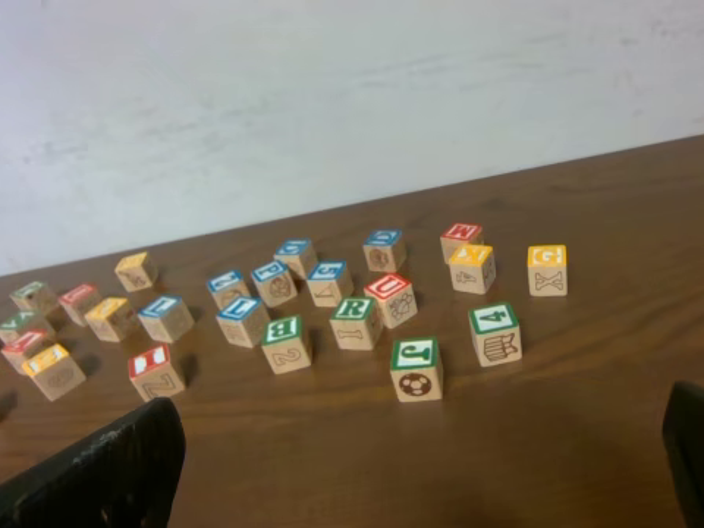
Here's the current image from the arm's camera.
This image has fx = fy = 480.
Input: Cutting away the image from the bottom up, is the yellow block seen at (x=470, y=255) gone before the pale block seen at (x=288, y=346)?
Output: no
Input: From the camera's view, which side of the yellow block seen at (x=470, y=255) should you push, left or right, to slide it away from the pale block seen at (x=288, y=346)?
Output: left
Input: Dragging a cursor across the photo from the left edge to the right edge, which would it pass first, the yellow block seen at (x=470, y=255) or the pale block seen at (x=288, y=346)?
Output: the pale block
